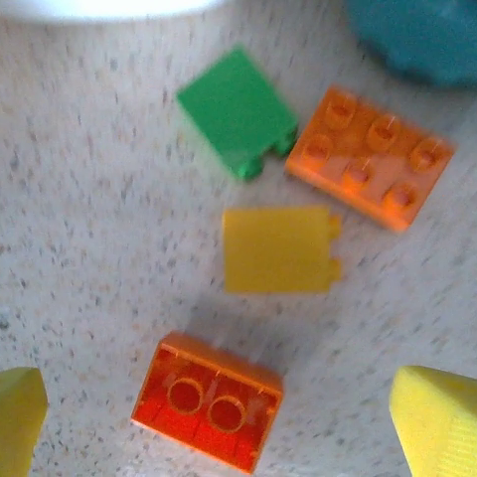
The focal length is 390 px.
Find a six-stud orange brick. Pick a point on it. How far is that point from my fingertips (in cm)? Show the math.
Where the fingertips would meet: at (216, 387), depth ≈ 9.3 cm
Six-stud orange brick: at (371, 169), depth ≈ 13.2 cm
Forward = object depth - fingertip depth = 13.2 - 9.3 = 3.9 cm
Right of the fingertips ≈ 5.3 cm
Down from the fingertips ≈ -6.0 cm
Distance = sqrt(forward^2 + right^2 + down^2) = sqrt(3.9^2 + 5.3^2 + (-6.0)^2) = 8.9 cm
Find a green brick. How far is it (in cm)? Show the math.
Position in the image: (235, 112)
Edge pixels: (206, 69), (268, 151)
Apparent size = sqrt((268 - 206)^2 + (151 - 69)^2) = 103 px
True size ≈ 3.9 cm
Distance from the camera = focal length * true size / apparent size = 390 * 3.9 / 103 = 14.8 cm
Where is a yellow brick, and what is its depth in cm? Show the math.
Position in the image: (279, 250)
Edge pixels: (224, 249), (330, 249)
Apparent size = 330 - 224 = 106 px
True size ≈ 3.8 cm
Distance from the camera = focal length * true size / apparent size = 390 * 3.8 / 106 = 14.0 cm
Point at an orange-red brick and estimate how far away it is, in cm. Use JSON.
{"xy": [208, 398], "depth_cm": 14.1}
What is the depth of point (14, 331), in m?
0.174
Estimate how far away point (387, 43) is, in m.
0.128
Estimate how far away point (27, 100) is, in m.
0.174
